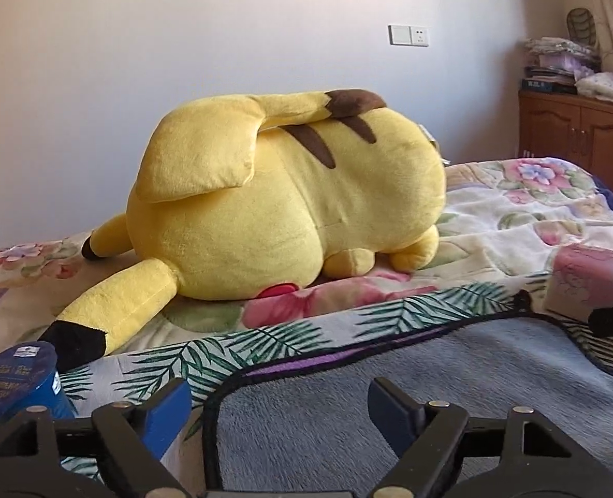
### What's farther from the viewpoint: the big yellow plush toy located at <278, 206> or the grey towel located at <460, 392>?
big yellow plush toy

### What's farther from the viewpoint: the small blue cup located at <19, 387> or the floral bedspread located at <537, 211>?
floral bedspread

### What's farther from the viewpoint: the spot at <323, 436> or the spot at <62, 193>?
spot at <62, 193>

